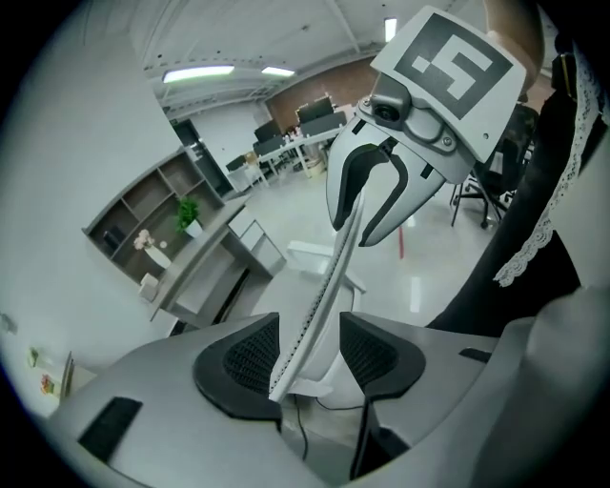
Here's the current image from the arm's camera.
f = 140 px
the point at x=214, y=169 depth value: 345.7 cm
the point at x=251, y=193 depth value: 379.2 cm
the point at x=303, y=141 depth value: 237.6 cm
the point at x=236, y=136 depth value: 371.5 cm
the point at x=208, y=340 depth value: 5.0 cm
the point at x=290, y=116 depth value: 420.7 cm
